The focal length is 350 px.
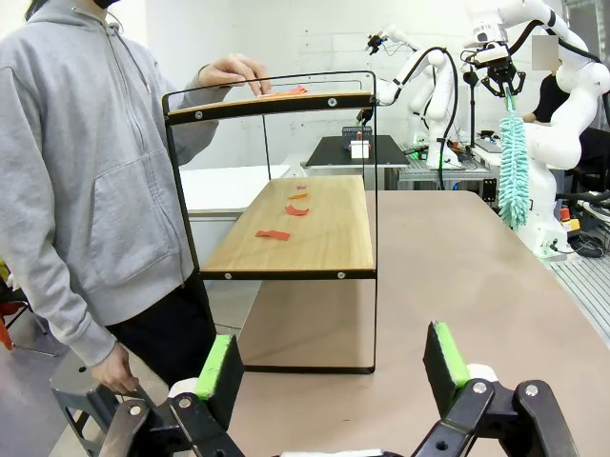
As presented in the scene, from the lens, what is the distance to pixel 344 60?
10.593 feet

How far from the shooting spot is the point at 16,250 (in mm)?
325

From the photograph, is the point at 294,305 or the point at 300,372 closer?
the point at 300,372

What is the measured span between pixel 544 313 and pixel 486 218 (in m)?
0.429

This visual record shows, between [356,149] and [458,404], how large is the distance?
2170 millimetres

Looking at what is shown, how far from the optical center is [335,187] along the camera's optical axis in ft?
2.105

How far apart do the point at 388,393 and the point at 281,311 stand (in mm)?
239

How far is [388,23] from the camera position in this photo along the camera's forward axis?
302.1 centimetres

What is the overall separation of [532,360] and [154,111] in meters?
0.770

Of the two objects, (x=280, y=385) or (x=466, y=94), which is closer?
(x=280, y=385)

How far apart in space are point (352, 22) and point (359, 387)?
3.576 metres

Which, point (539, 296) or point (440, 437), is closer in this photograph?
point (440, 437)

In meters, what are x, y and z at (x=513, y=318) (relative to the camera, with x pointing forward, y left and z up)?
(0.486, -0.341, -0.139)

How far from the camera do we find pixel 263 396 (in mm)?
400

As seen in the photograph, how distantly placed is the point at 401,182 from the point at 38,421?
2.470 metres

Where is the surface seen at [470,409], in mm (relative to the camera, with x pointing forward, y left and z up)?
(77, -44, -48)

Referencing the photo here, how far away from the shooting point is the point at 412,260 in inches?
27.23

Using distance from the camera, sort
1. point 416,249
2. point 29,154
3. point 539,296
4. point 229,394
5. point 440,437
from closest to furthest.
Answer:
point 440,437, point 229,394, point 29,154, point 539,296, point 416,249

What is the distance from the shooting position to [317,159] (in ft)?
6.881

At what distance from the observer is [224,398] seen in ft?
0.365

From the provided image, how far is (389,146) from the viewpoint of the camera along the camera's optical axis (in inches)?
94.64

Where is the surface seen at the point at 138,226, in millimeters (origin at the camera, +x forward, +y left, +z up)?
(517, 272, 13)

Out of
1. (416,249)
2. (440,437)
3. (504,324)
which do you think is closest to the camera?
(440,437)
